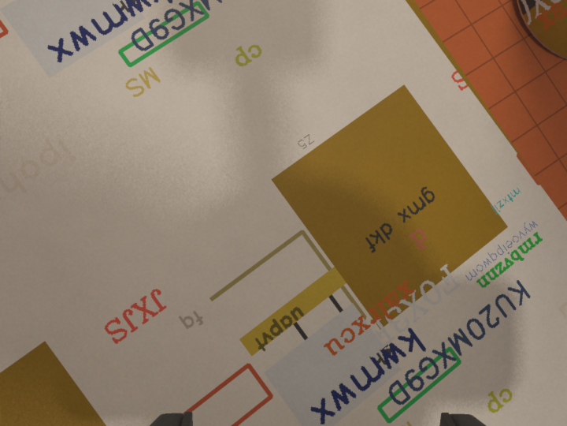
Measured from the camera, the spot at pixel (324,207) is 0.159 meters away.
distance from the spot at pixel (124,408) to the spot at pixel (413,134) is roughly 0.134 meters
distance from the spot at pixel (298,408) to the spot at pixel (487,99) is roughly 0.129 meters
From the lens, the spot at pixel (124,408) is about 0.146 meters away.
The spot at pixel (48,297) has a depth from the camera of 0.146 meters.
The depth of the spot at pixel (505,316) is 0.163 meters.
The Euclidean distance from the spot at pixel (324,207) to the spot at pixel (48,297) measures 0.094 meters.
